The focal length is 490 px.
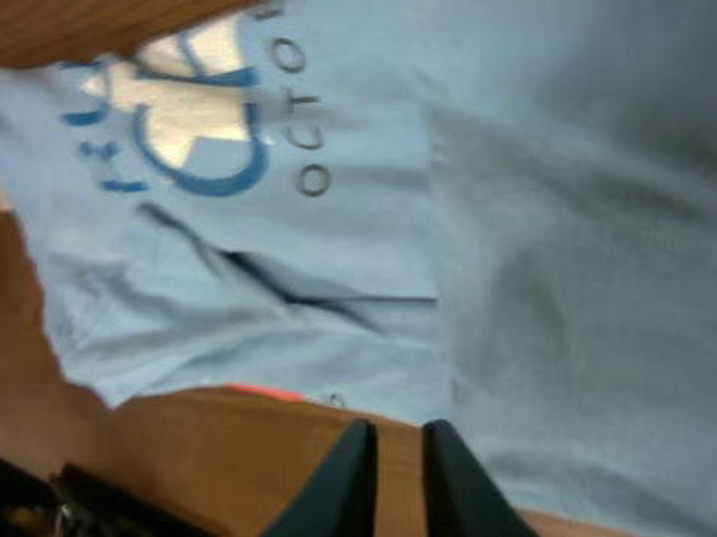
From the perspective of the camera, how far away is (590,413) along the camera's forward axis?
0.555 ft

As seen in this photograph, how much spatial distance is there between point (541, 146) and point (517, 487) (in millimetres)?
135

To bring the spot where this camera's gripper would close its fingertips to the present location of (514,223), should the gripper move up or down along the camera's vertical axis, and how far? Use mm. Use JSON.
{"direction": "up", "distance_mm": 50}

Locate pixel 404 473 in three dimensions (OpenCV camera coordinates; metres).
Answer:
(0.025, 0.110, 0.259)

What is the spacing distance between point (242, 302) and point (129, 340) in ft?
0.36

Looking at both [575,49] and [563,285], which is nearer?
[575,49]

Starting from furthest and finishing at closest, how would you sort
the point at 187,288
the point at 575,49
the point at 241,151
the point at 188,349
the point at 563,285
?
1. the point at 188,349
2. the point at 187,288
3. the point at 241,151
4. the point at 563,285
5. the point at 575,49

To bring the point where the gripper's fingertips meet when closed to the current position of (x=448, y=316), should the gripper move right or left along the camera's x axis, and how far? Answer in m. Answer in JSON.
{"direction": "right", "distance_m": 0.027}

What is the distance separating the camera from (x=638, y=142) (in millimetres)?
140

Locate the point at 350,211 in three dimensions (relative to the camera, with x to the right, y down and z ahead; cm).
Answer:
(-0.3, -2.3, 19.4)

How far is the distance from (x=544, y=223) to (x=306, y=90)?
0.336 feet

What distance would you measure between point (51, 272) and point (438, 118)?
0.974 ft

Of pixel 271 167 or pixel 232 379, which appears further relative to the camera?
pixel 232 379

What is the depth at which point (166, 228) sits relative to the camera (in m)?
0.25

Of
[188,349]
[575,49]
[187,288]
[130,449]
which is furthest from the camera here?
[130,449]

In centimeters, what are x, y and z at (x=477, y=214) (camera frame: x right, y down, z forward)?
(4.3, -2.0, 17.2)

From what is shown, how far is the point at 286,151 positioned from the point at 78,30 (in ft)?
0.45

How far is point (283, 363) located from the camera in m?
0.25

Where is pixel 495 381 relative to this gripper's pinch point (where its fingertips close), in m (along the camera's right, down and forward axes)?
(0.044, 0.008, 0.086)

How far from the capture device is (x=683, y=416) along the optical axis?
159 mm

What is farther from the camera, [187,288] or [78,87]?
[187,288]

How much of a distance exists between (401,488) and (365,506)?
7.84 inches

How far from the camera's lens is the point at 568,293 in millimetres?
163

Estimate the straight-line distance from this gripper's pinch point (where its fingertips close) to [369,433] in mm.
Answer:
10

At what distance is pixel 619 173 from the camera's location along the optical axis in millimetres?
146

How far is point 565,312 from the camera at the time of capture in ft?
0.54

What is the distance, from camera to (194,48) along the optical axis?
0.21 metres
